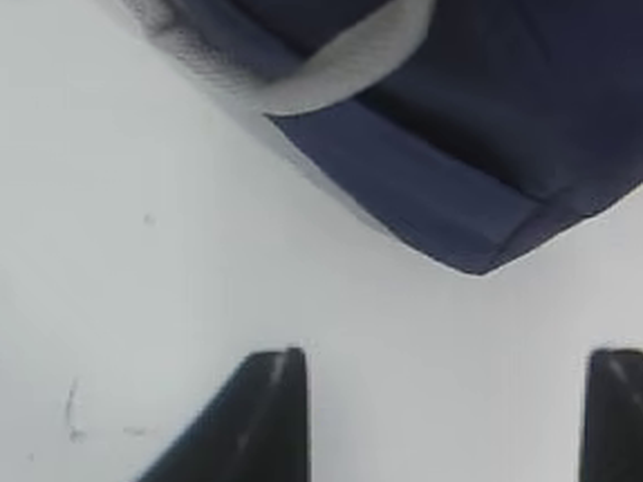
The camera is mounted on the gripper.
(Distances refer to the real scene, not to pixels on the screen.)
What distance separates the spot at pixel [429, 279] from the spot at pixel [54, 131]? 0.146 meters
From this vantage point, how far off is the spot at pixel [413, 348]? 0.413 meters
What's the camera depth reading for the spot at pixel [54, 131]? 0.403 meters
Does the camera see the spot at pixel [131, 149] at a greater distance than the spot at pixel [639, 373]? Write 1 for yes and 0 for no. 1
